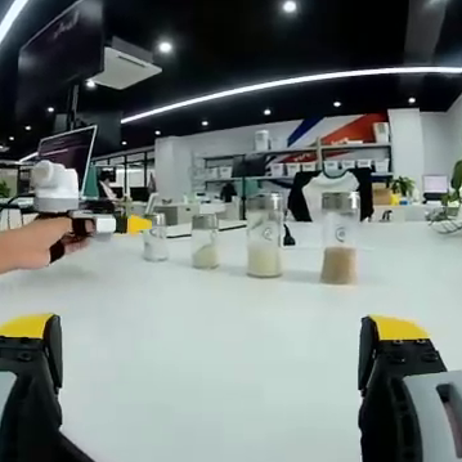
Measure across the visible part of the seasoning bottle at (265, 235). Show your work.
Actual size ≈ 5.0 cm
Endpoints: (247, 235), (282, 235)
Apparent size = 282 − 247 = 35 px
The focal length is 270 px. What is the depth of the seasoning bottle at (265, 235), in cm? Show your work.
Distance = focal length × actual size ÷ apparent size = 270 × 5.0 ÷ 35 = 38.6 cm
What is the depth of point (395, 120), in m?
4.088
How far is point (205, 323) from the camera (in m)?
0.237
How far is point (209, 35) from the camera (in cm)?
306.0
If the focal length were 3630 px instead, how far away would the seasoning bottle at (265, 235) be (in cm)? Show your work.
Distance = focal length × actual size ÷ apparent size = 3630 × 5.0 ÷ 35 = 518.6 cm
